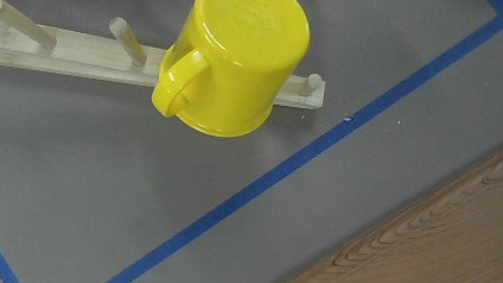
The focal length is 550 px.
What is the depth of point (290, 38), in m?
0.293
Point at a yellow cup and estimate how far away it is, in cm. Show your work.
Position in the image: (241, 44)
Endpoints: (183, 29), (282, 83)
Size in the image = sqrt((282 - 183)^2 + (83 - 29)^2) = 113 px
True size: about 6.1 cm
Depth = focal length * true size / size in the image = 550 * 6.1 / 113 = 29.7 cm
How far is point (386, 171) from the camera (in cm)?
38.7
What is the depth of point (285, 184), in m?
0.390
